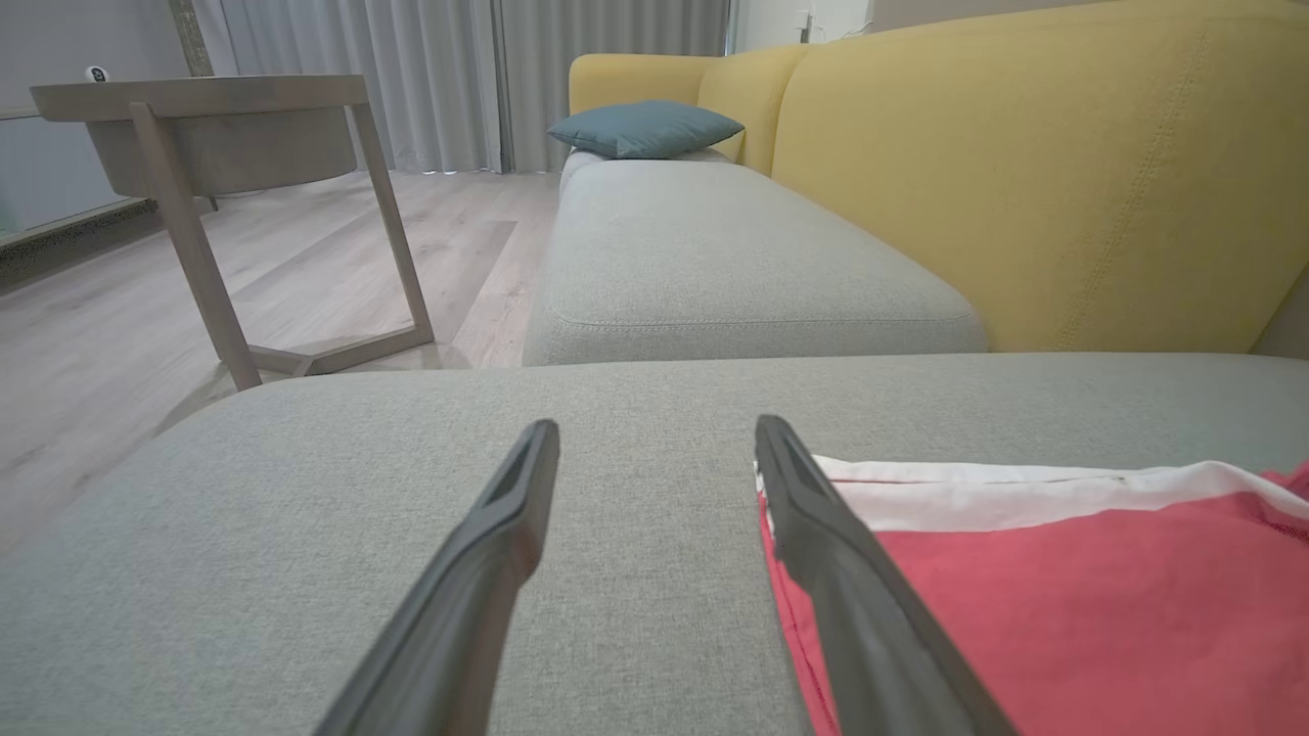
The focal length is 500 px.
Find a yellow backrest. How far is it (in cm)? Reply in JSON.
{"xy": [1061, 146], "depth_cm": 53.4}
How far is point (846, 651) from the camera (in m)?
0.068
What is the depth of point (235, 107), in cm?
65.1
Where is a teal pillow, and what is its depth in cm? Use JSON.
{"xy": [657, 129], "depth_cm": 149.8}
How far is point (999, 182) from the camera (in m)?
0.620
